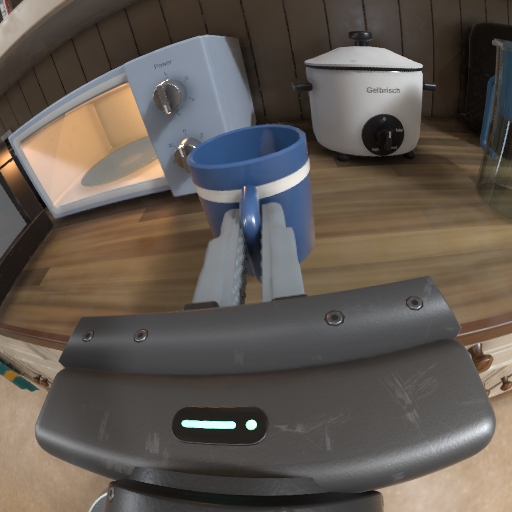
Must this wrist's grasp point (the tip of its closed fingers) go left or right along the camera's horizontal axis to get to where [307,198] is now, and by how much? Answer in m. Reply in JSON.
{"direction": "right", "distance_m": 0.034}

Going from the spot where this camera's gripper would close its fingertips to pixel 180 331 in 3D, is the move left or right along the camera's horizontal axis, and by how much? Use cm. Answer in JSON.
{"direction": "left", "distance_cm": 1.9}

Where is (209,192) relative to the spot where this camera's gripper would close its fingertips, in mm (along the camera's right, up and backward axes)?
(-27, 17, -1)

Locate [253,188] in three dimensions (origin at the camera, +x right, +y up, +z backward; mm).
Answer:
(-1, 36, -139)

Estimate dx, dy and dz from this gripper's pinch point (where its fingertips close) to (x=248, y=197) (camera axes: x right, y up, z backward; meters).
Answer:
(-0.003, 0.009, 0.020)

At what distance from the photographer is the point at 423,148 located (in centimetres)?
40.9

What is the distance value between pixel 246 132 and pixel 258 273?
0.116 meters

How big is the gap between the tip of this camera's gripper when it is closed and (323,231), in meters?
0.166

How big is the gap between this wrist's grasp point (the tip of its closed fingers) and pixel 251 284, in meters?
0.123

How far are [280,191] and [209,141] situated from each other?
0.254ft

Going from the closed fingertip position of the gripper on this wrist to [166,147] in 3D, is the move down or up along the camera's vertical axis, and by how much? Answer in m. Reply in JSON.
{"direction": "up", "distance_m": 0.131}

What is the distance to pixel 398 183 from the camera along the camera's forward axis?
0.340 metres

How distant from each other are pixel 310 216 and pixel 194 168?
0.084 meters

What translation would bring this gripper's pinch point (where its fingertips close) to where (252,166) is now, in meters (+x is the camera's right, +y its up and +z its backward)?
(-0.002, 0.027, 0.017)

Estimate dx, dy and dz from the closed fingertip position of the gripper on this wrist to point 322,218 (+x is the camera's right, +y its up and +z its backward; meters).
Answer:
(0.081, 0.026, -0.163)

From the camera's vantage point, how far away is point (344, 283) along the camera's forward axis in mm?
242

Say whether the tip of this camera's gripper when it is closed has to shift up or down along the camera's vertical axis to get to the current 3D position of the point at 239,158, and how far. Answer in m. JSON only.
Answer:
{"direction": "up", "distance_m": 0.059}

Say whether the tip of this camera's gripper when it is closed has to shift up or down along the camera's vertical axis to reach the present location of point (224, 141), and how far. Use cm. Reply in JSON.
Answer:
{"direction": "up", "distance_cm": 6.9}

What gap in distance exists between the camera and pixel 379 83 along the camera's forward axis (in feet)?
0.957

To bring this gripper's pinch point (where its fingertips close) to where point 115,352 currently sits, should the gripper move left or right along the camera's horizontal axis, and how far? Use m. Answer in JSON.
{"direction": "left", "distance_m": 0.038}
